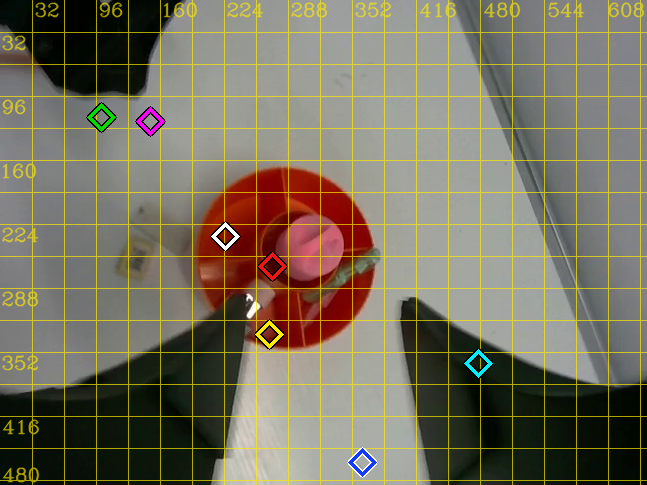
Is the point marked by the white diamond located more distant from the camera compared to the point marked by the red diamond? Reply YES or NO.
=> YES
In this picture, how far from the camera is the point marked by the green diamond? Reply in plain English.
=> Its depth is about 37.2 cm.
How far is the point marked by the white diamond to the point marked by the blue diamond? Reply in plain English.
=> Looks like 26.8 cm.
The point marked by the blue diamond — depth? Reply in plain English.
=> Its depth is about 40.7 cm.
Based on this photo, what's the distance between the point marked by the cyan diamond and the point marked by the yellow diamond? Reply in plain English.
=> Straight line: 26.7 cm.
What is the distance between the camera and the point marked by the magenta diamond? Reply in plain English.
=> Its depth is about 38.9 cm.
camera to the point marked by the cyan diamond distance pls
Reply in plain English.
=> Around 8.3 cm.
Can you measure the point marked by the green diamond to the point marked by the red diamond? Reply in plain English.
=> About 23.3 cm, straight-line.
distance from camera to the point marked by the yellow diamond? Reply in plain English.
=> Approximately 33.3 cm.
